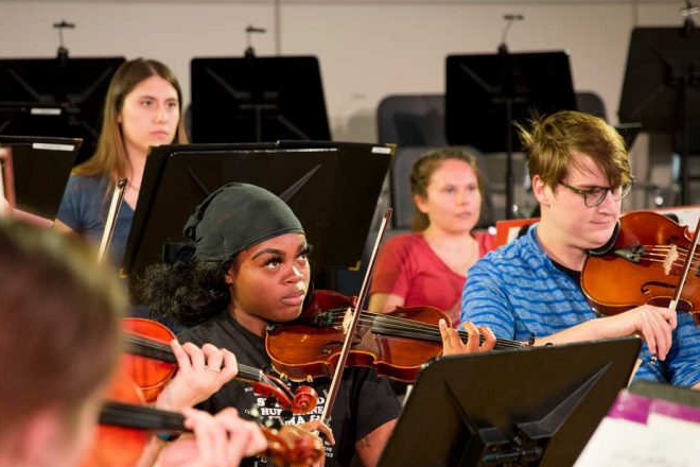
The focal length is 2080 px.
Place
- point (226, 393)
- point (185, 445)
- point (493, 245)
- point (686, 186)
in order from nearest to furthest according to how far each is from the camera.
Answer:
point (185, 445) → point (226, 393) → point (493, 245) → point (686, 186)

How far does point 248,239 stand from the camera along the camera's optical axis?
454 centimetres

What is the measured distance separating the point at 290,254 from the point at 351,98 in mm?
8128

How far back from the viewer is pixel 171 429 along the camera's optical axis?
117 inches

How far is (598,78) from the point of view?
43.6 ft

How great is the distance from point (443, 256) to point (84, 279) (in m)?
6.55

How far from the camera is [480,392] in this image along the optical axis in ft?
10.9

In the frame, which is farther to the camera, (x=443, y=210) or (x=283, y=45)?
(x=283, y=45)

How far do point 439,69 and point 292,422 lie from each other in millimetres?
8759

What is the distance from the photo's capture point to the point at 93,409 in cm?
177

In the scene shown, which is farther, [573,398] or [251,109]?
[251,109]

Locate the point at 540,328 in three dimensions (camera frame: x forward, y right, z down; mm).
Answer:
(5015, 459, 229)

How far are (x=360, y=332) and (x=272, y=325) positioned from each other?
0.21m

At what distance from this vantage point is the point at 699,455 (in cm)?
256

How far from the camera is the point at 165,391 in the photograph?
3.78 metres

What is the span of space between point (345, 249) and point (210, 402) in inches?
81.4

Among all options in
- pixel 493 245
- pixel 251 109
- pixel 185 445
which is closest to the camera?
pixel 185 445

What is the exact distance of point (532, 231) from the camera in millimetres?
5293

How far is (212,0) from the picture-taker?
1227cm

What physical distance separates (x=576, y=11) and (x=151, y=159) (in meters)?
7.99

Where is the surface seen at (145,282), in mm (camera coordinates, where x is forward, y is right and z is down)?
(5008, -492, 119)

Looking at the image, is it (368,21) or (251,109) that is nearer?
(251,109)

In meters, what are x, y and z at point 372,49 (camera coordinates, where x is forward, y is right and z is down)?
(12.71, 0.14, -1.12)
